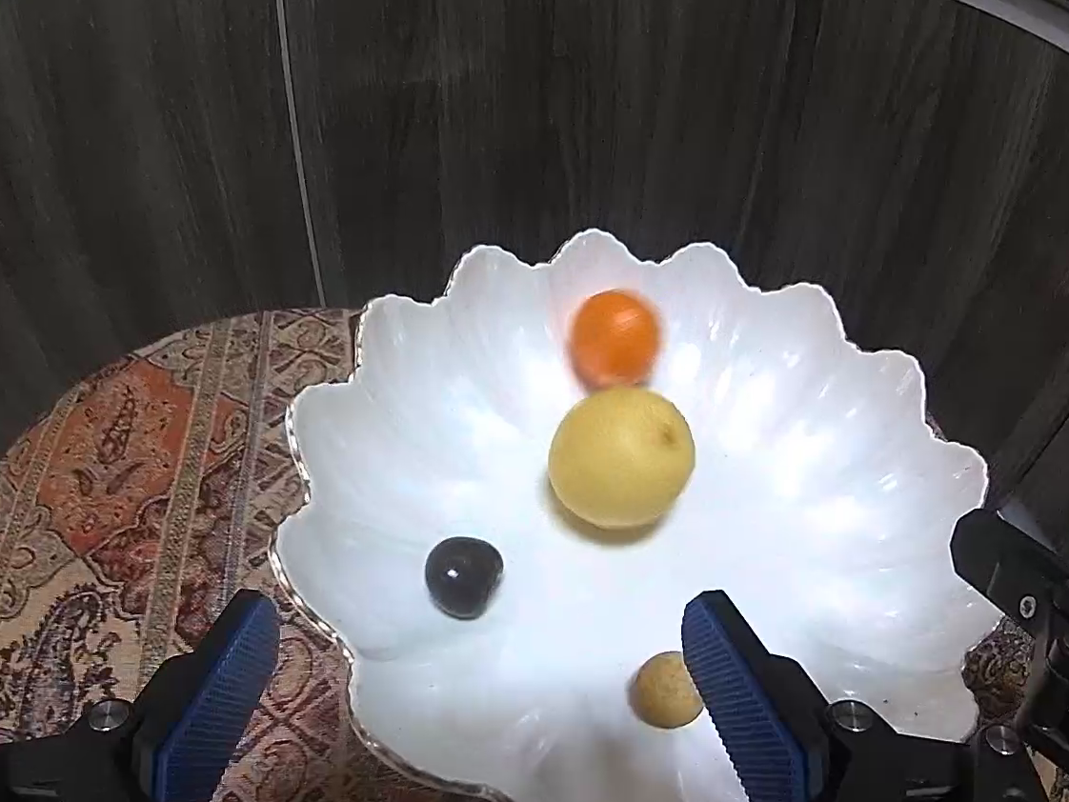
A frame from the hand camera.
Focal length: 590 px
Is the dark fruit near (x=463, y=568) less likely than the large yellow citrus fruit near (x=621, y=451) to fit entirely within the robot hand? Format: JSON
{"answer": "no"}
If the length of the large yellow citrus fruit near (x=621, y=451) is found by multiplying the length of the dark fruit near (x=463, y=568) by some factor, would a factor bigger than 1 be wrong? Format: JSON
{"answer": "no"}
